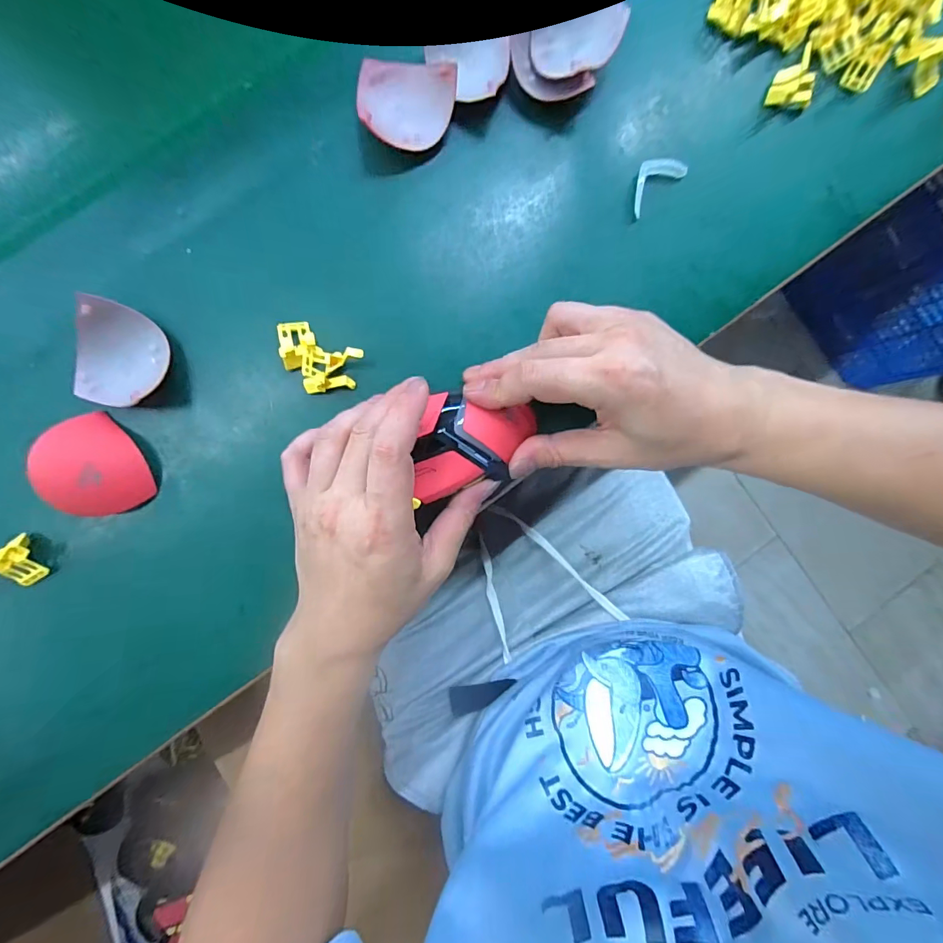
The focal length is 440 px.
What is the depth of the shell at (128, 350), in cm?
26.5
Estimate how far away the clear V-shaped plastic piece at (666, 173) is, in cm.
30.2
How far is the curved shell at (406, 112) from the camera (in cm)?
27.8
